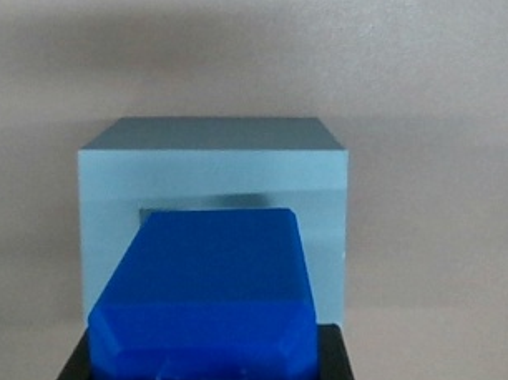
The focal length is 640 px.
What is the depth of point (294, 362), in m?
0.127
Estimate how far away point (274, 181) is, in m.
0.222
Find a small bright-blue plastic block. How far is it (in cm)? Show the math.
Location: (201, 322)
Edges: (94, 365), (316, 362)
Size in pixels = sqrt((316 - 94)^2 + (365 - 362)^2) = 222 px
Physical size ≈ 4.4 cm
Depth = focal length * physical size / size in pixels = 640 * 4.4 / 222 = 12.7 cm
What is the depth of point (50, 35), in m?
0.284
